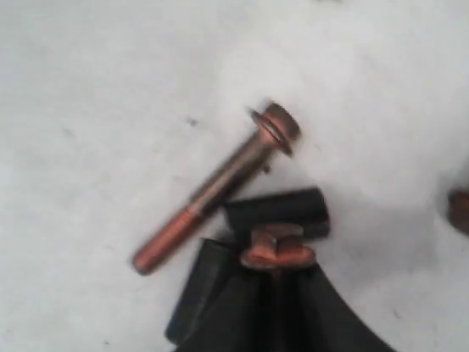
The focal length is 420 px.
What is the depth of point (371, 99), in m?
0.15
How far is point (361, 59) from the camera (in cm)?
14.9
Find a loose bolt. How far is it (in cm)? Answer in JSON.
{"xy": [222, 187], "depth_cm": 13.7}
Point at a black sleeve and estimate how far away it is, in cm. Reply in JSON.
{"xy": [278, 212], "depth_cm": 13.3}
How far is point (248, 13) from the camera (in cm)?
14.8
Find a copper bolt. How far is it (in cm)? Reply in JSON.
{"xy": [276, 250], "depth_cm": 10.9}
